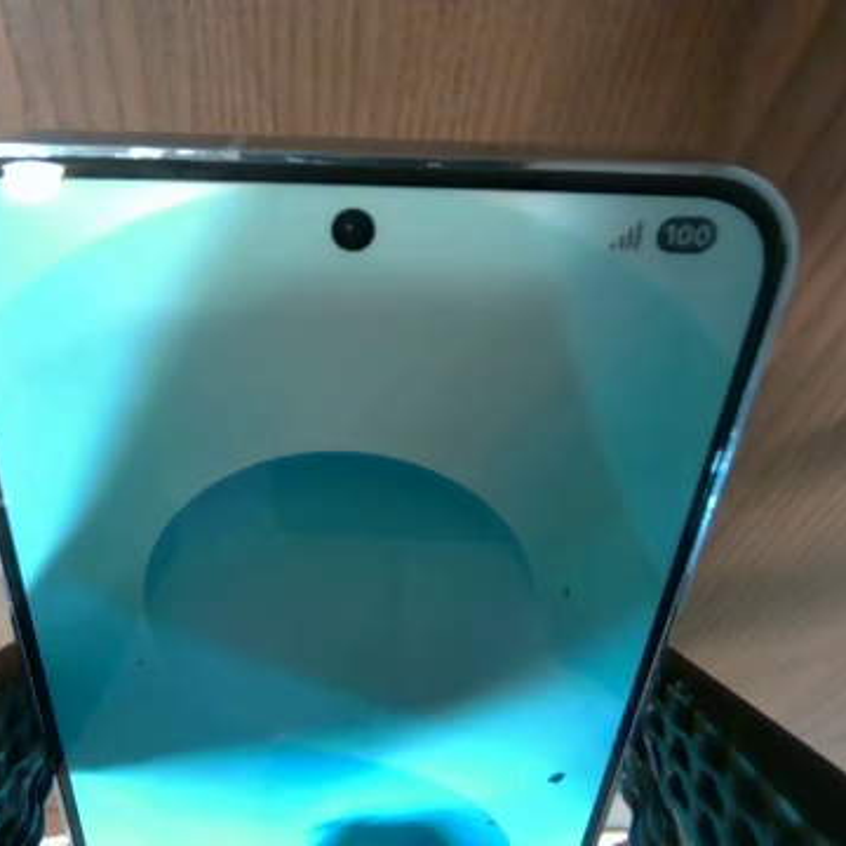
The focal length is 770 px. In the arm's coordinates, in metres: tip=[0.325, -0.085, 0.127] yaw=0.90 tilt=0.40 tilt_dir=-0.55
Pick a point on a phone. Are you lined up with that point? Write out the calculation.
Phone: at (356, 379)
Spot straight below the gripper: (319, 694)
Offset right in the image ≈ 0.004 m
Offset up in the image ≈ 0.045 m
Image right, in the arm's axes = (cos(yaw), sin(yaw)) = (cos(0.90), sin(0.90)) = (0.622, 0.783)
Image up, in the arm's axes = (-sin(yaw), cos(yaw)) = (-0.783, 0.622)
Move = offset right × image right + offset up × image up = 0.004 × (0.622, 0.783) + 0.045 × (-0.783, 0.622) = (-0.033, 0.031) m
New position = tip + move = (0.325, -0.085) + (-0.033, 0.031) = (0.292, -0.054) m
Length of the move = √((-0.033)² + 0.031²) = 0.045 m
Lined up (within 0.02 m)? 0.045 ≥ 0.02, so no
